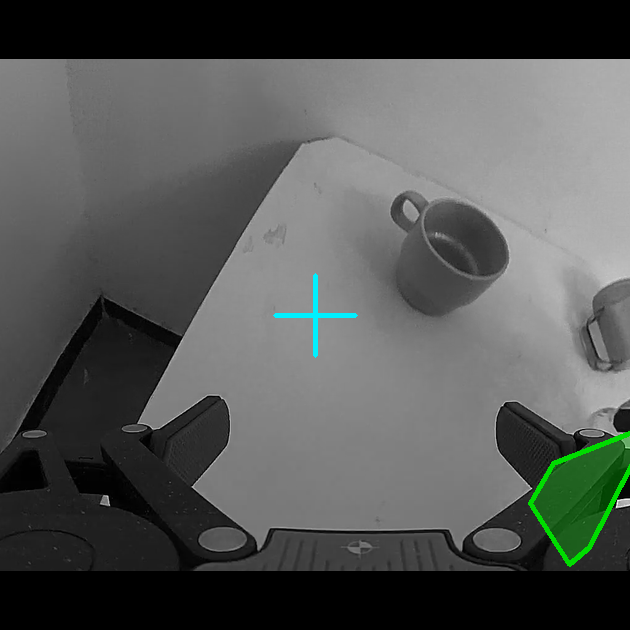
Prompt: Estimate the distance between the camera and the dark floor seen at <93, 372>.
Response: Approx. 1075 mm

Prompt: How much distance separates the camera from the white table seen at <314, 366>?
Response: Approx. 367 mm

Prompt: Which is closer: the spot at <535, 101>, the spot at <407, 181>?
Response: The spot at <535, 101>

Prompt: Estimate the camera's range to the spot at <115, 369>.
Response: Approx. 1096 mm

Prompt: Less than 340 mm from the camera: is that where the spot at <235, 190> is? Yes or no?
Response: No

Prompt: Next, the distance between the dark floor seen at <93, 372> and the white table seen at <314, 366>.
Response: Approx. 912 mm

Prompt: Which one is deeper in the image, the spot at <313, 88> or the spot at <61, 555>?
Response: The spot at <313, 88>

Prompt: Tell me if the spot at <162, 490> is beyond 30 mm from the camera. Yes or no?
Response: Yes

